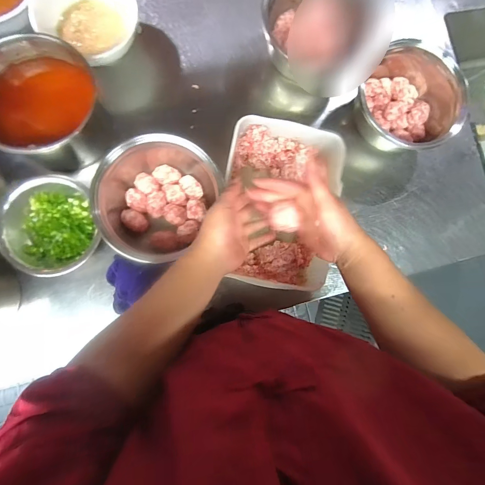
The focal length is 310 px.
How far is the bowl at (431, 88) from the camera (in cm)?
63.1
